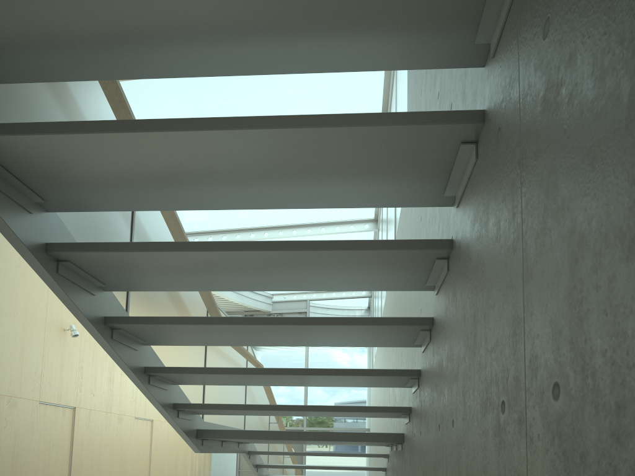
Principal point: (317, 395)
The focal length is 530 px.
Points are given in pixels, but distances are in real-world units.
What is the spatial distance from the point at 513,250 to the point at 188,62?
1.01 metres

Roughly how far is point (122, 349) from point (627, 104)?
95.4 inches

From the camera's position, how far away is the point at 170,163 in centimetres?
164

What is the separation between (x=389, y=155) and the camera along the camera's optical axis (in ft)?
5.15

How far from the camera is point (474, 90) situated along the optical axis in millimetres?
1547

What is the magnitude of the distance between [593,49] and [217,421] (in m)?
4.04

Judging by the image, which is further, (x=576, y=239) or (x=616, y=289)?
(x=576, y=239)

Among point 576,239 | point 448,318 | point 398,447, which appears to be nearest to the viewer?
point 576,239

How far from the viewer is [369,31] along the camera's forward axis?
131 centimetres

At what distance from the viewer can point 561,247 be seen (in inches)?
33.6

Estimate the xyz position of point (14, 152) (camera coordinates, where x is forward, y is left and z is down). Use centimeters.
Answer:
(160, 92, -74)

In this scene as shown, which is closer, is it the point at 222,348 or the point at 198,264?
the point at 198,264

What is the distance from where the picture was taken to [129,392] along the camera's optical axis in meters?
10.1

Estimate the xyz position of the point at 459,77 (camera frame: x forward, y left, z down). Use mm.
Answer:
(1790, -482, -1081)

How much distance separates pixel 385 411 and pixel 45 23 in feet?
8.12

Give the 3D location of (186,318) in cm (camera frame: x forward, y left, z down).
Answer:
(242, 60, -35)

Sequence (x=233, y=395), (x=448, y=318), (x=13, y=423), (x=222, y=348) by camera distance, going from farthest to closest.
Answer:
(x=13, y=423) > (x=233, y=395) > (x=222, y=348) > (x=448, y=318)

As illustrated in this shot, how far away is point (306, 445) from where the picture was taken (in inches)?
615

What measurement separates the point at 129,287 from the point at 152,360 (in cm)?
71

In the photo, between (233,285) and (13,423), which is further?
(13,423)

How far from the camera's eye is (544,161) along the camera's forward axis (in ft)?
3.08

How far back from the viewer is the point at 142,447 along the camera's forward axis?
35.4 ft

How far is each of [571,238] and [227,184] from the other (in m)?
1.26
